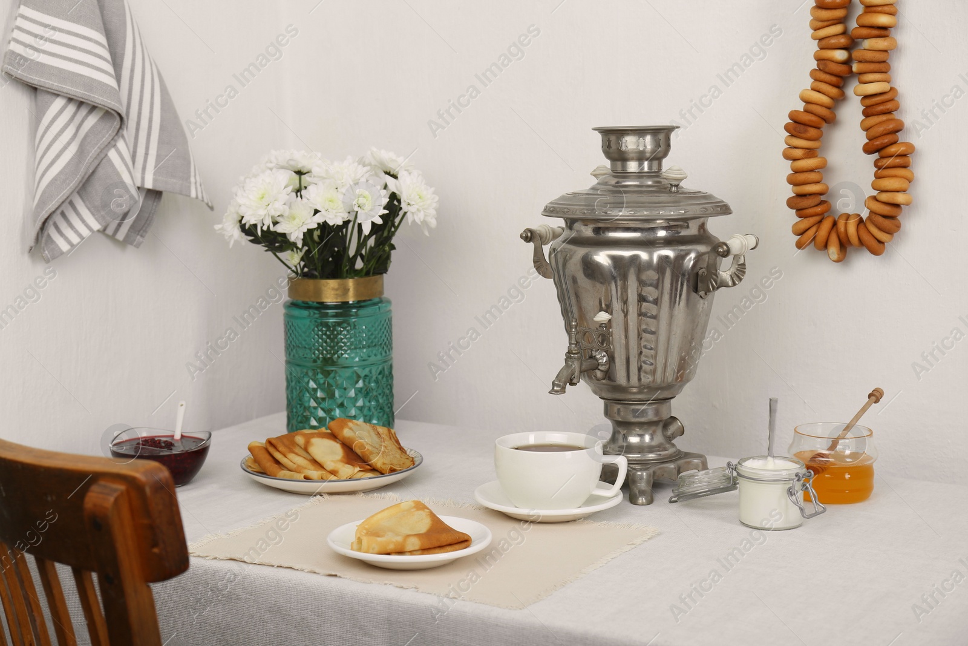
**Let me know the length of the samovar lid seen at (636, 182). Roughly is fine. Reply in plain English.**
Measured along its longest side, the samovar lid seen at (636, 182) is about 0.2 meters.

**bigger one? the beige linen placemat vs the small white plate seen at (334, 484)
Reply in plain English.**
Regardless of how they appear in the image, the bigger of the beige linen placemat and the small white plate seen at (334, 484) is the beige linen placemat.

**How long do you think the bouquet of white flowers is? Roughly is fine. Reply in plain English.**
Based on the photo, the length of the bouquet of white flowers is estimated at 0.3 meters.

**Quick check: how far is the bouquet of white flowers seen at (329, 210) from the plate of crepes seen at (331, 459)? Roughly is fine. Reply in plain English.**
The straight-line distance between the bouquet of white flowers seen at (329, 210) and the plate of crepes seen at (331, 459) is 0.3 meters.

